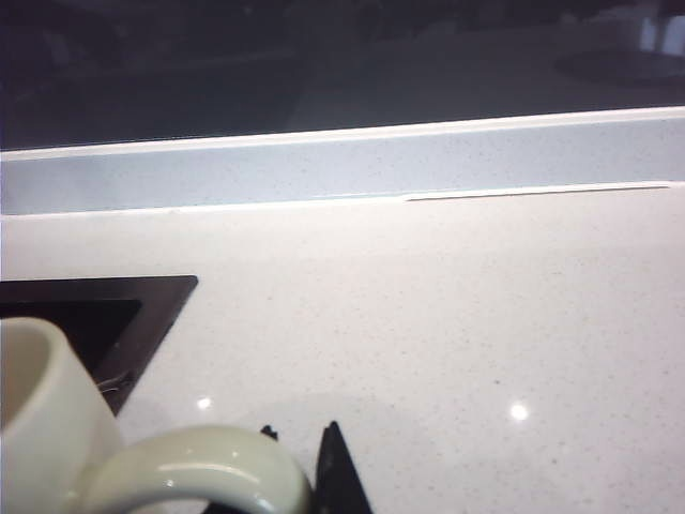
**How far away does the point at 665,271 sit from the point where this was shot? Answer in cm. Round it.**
28 cm

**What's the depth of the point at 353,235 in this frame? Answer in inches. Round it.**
14 in

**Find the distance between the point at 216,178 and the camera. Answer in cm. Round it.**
39 cm

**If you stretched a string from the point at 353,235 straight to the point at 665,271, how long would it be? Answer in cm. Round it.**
19 cm

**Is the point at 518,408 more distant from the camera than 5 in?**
yes

